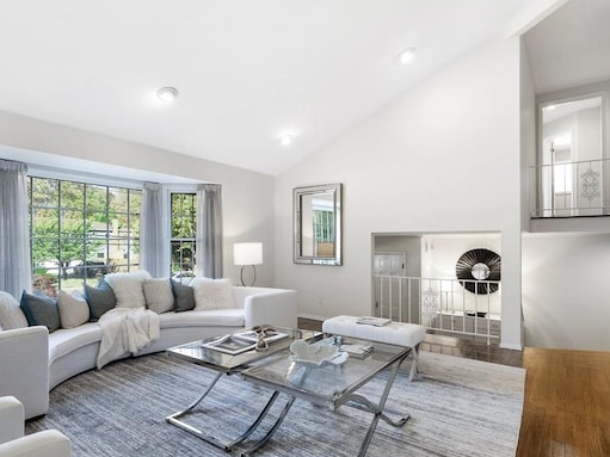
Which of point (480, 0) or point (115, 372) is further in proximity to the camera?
point (480, 0)

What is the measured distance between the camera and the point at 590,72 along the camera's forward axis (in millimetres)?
5859

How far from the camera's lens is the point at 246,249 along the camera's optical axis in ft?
16.4

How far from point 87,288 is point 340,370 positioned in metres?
3.01

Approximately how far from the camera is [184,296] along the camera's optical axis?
4.32 meters

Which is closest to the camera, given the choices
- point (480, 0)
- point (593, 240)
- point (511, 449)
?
point (511, 449)

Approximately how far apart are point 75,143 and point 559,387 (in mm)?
5165

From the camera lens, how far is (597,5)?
4.49 m

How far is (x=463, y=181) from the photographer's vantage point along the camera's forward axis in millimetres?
4653

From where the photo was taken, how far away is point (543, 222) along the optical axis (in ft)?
17.4

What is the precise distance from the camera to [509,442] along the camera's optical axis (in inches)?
89.3

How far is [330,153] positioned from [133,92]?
305cm

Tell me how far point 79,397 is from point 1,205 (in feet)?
6.97

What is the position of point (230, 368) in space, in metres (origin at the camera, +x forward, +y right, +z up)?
(2.16, -0.46, -0.86)

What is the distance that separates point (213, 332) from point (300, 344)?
6.60 ft

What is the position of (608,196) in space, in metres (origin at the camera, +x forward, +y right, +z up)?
(5.98, 4.77, 0.50)

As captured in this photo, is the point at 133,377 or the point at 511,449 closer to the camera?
the point at 511,449

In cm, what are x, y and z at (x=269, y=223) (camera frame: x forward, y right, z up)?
(614, -63, 8)

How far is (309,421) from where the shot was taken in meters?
2.43

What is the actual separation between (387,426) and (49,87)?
385 cm

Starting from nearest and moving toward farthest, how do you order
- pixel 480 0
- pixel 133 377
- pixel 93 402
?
pixel 93 402 < pixel 133 377 < pixel 480 0

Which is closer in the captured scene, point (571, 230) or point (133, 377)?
point (133, 377)

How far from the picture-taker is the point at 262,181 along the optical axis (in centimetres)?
602
